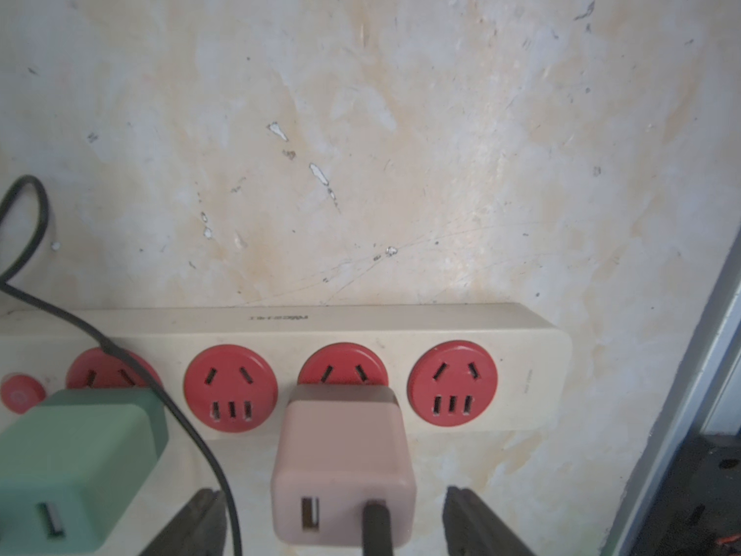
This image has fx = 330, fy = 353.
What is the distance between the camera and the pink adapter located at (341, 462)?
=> 91 millimeters.
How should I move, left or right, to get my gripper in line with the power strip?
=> Left.
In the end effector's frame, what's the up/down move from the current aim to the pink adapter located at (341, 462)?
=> 11 millimeters up.
